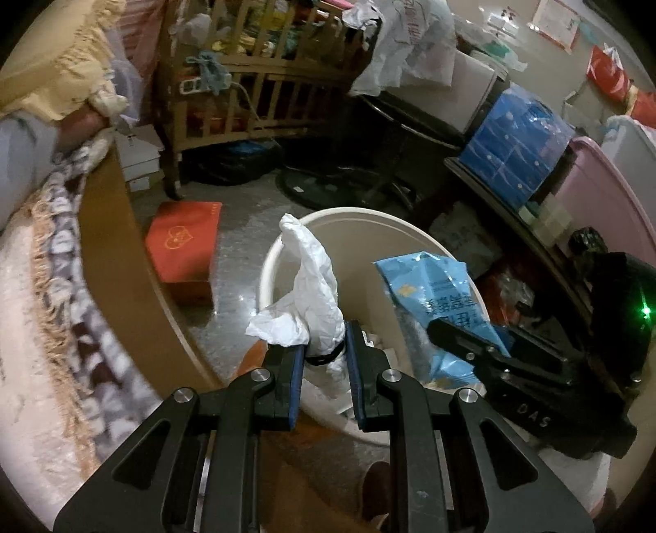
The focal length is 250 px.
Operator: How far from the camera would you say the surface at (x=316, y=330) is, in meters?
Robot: 0.103 meters.
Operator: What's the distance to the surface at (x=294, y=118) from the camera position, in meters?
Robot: 0.942 meters.
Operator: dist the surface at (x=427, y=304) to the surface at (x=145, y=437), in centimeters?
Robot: 17.4 centimeters.
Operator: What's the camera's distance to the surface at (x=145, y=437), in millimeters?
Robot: 45 millimeters.
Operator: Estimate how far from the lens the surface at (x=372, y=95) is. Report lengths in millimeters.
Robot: 722 millimeters.
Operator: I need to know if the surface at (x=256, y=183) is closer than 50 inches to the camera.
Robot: Yep.
